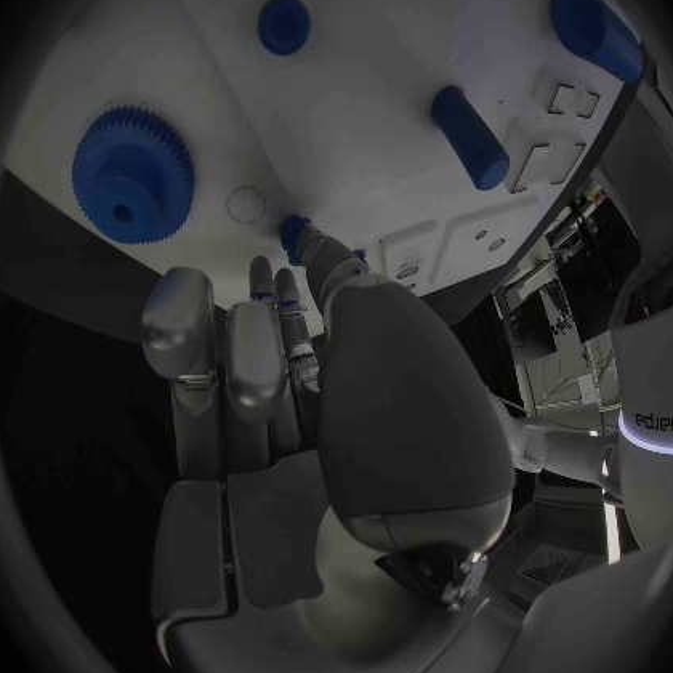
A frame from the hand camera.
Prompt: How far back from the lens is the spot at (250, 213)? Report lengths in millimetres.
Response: 113mm

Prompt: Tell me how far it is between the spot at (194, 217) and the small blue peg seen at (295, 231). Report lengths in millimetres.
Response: 62mm

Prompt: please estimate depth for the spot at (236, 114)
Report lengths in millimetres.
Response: 64mm

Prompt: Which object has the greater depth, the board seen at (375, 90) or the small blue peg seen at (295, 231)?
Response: the small blue peg

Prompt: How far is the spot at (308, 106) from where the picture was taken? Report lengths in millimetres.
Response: 60mm

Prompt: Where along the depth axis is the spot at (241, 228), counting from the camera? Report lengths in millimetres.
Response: 120mm

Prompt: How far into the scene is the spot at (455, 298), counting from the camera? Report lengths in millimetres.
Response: 386mm

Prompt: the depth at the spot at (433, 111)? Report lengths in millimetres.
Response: 66mm

